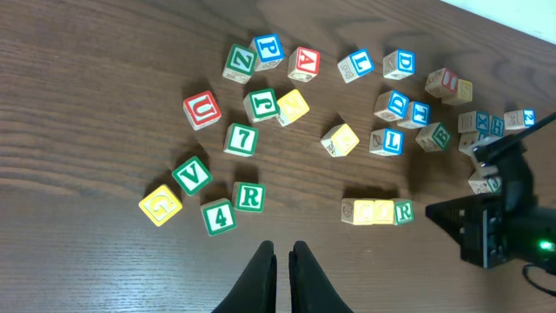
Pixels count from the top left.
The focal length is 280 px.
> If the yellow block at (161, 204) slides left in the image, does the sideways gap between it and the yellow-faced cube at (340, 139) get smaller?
No.
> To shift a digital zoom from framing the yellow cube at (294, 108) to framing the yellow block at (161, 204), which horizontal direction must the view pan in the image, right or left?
Left.
